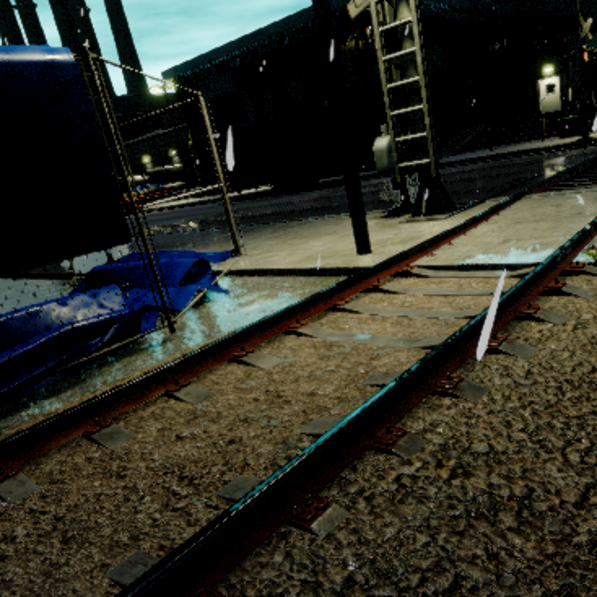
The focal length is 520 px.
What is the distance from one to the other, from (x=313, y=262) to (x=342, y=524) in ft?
21.0

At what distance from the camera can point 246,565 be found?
2179 mm

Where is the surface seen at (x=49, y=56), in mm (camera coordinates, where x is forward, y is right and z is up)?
(5396, -2378, 2319)

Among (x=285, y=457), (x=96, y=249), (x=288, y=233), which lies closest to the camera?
(x=285, y=457)

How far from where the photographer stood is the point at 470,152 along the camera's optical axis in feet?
113

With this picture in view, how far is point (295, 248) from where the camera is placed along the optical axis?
1031cm

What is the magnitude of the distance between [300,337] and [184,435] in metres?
1.83

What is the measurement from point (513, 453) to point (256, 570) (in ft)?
4.71

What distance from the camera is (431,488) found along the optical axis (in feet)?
7.99

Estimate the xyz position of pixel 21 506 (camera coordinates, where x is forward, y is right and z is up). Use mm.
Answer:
(3105, -1598, -1219)

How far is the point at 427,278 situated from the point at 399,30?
5640 mm

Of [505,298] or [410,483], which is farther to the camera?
[505,298]

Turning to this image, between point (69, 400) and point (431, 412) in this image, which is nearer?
point (431, 412)

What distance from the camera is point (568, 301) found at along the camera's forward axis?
179 inches

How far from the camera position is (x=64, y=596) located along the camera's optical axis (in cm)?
228

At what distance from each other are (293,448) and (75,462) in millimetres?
1502

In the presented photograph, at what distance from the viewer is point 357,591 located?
1.95 m

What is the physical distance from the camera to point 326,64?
757 centimetres

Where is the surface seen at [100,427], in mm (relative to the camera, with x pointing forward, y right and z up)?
(3817, -1412, -932)

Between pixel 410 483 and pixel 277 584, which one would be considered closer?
pixel 277 584

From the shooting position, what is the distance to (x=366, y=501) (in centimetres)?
240

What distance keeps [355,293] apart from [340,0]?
107ft

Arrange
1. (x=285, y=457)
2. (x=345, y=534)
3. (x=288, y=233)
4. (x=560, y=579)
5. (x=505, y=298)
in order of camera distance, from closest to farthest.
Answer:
(x=560, y=579) < (x=345, y=534) < (x=285, y=457) < (x=505, y=298) < (x=288, y=233)
